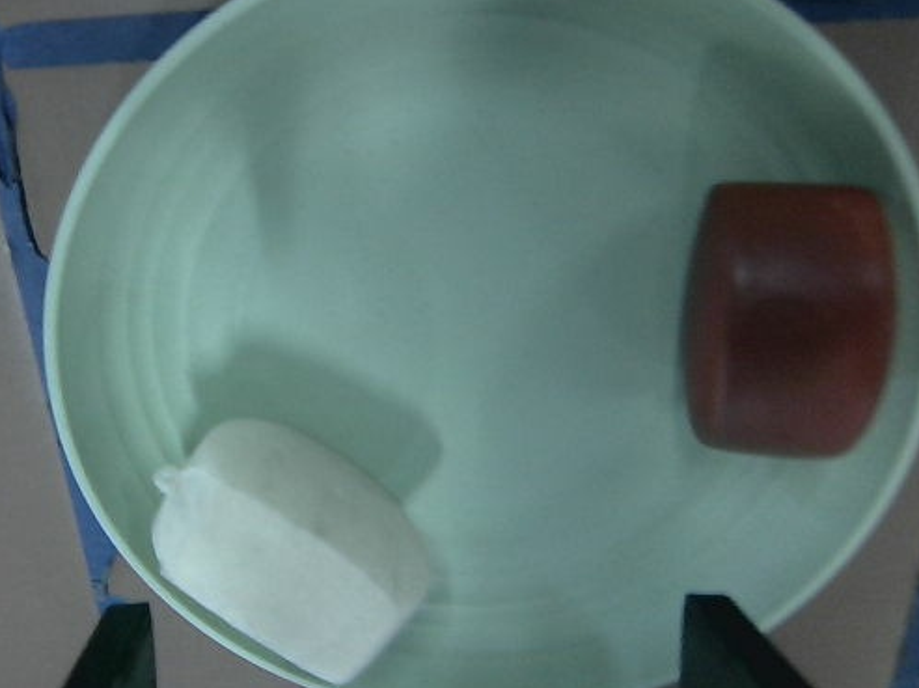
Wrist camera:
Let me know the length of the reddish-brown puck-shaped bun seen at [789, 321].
The length of the reddish-brown puck-shaped bun seen at [789, 321] is about 5.7 cm.
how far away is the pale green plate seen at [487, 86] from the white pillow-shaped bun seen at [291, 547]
distance from the white pillow-shaped bun seen at [291, 547] to the pale green plate is roughly 10.9 cm
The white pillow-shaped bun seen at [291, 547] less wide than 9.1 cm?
Yes
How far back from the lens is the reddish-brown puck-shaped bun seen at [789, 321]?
The reddish-brown puck-shaped bun seen at [789, 321] is at a depth of 16.7 cm.
